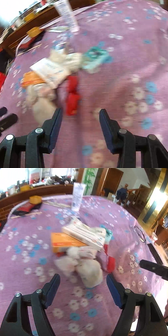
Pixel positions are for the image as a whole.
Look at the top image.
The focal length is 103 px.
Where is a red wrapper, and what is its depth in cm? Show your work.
Location: (72, 97)
Edges: (69, 115), (76, 75)
Size in pixels = √((76 − 69)² + (115 − 75)²) = 41 px
Real size ≈ 8.7 cm
Distance from the camera = focal length × real size ÷ size in pixels = 103 × 8.7 ÷ 41 = 21.9 cm
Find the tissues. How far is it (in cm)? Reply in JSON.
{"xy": [42, 106], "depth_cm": 20.4}
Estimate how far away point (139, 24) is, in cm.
29.6
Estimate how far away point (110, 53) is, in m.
0.28
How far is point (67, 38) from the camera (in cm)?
40.6
